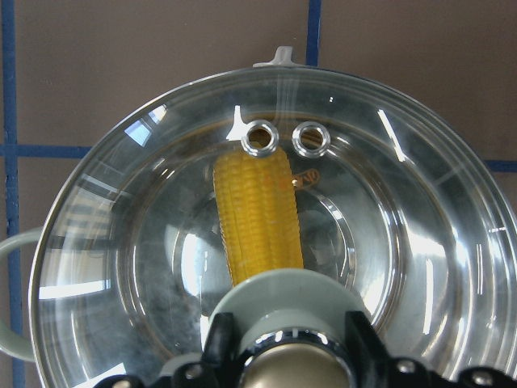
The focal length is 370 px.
Which way is the lid from the gripper, left or right? right
Along the line the hand is pointing, how far ahead of the fingertips does the lid lie, in millimeters? 76 millimetres
